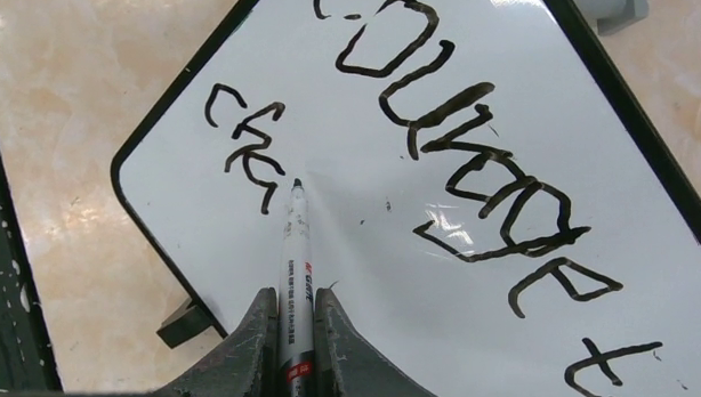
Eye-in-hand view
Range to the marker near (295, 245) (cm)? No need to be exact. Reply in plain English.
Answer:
Looks like 15 cm.
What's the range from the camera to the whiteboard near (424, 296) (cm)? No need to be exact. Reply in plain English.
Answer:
20 cm from the camera.
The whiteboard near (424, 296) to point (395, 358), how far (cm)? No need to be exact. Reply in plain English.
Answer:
Just about 4 cm.
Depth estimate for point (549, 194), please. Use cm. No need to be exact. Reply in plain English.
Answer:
16 cm from the camera.
